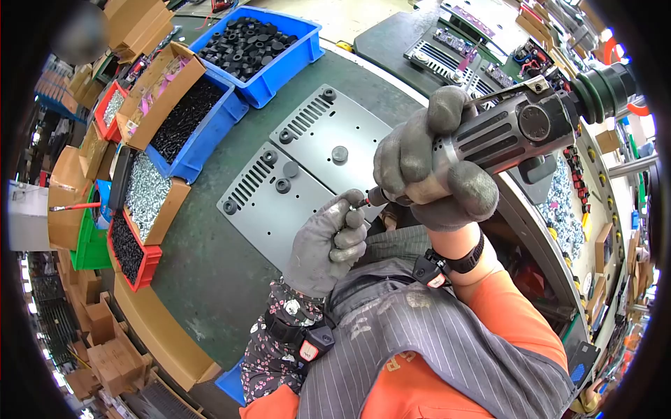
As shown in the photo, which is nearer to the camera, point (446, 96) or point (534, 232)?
point (446, 96)

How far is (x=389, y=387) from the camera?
0.171 m

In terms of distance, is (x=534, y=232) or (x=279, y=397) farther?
(x=534, y=232)

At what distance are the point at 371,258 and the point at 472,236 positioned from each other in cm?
32.9

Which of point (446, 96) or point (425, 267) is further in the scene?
point (425, 267)

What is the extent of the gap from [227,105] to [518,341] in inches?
21.30

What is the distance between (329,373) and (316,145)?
33.6cm

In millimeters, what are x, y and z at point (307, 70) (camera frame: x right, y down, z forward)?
(-63, -303, 371)

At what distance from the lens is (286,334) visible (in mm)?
245

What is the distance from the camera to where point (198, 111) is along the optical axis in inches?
13.46

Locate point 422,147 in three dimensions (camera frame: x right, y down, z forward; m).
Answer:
(0.051, -0.041, 0.116)

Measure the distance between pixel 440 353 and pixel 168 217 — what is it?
51.4 cm

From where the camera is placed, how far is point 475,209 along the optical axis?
10.5 cm

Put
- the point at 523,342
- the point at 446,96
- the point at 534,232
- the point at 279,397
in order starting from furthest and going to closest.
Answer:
the point at 534,232 > the point at 279,397 > the point at 523,342 > the point at 446,96

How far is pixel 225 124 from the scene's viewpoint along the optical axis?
1.139 ft

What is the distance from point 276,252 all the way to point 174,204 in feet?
0.798

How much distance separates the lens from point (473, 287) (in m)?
0.254

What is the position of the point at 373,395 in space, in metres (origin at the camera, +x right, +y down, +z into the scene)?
(0.038, 0.189, 0.164)

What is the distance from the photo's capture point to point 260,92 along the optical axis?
0.338 metres

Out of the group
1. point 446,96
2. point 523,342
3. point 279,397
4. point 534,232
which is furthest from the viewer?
point 534,232

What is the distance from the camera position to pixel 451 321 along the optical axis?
0.713 ft

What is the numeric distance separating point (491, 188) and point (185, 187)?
464mm

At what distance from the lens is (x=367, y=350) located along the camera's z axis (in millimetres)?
220
